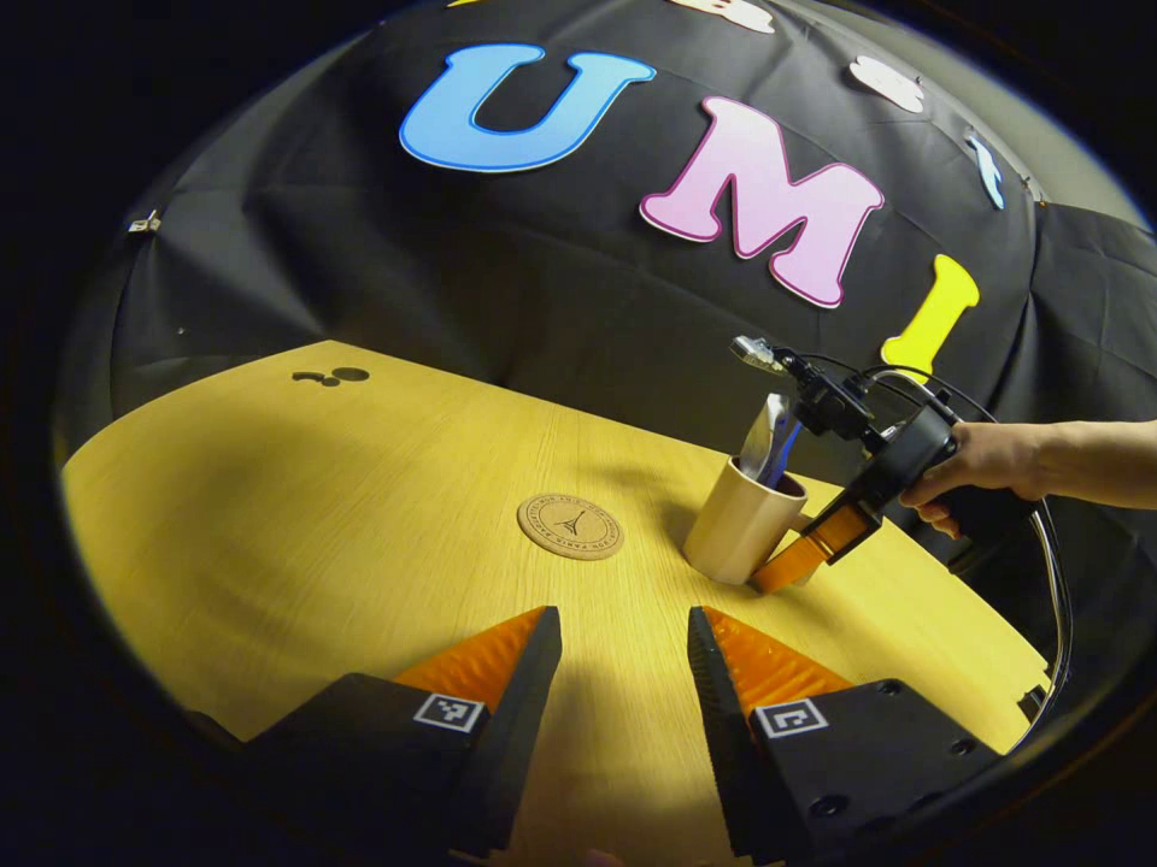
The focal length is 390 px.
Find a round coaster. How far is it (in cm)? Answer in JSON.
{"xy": [569, 526], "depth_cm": 30.0}
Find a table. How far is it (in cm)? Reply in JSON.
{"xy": [321, 506], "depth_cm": 19.3}
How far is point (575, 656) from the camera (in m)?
0.180
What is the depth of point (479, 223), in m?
0.398
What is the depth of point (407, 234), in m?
0.384
